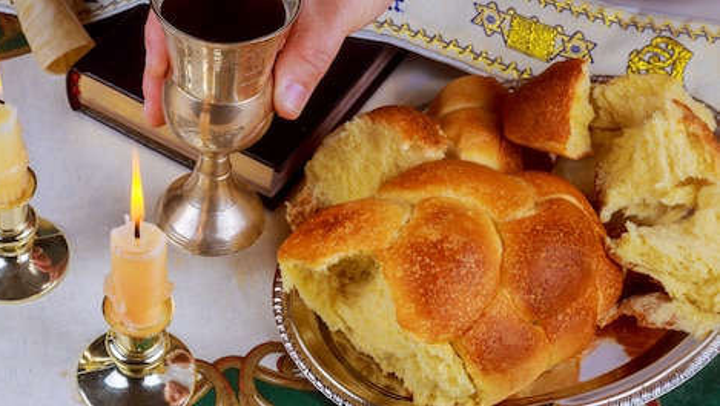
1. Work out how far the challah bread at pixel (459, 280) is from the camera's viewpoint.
68 cm.
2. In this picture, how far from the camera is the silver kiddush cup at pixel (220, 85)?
71 cm.
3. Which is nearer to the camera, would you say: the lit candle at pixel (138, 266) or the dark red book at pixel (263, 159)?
The lit candle.
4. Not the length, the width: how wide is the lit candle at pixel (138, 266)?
2 cm.
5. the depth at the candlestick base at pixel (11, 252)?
79 cm.
